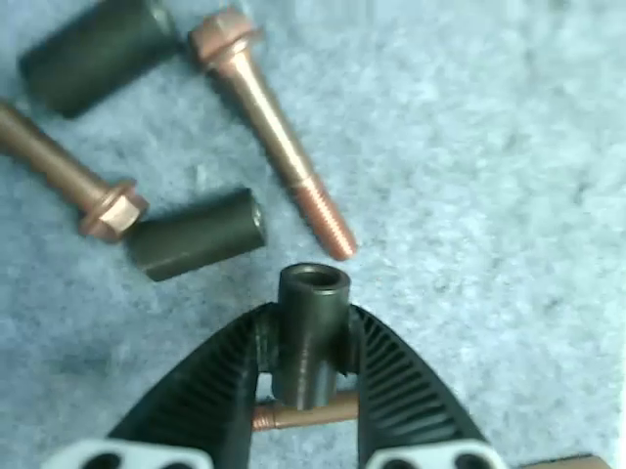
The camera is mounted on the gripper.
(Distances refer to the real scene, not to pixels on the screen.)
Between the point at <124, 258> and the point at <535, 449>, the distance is 7 inches.
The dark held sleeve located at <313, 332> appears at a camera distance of 4 inches.
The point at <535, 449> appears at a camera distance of 7 inches.
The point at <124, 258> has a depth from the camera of 5 inches.
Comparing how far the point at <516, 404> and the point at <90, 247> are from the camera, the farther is the point at <516, 404>.
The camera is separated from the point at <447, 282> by 6 inches.
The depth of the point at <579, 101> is 5 inches.
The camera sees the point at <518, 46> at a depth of 5 inches.
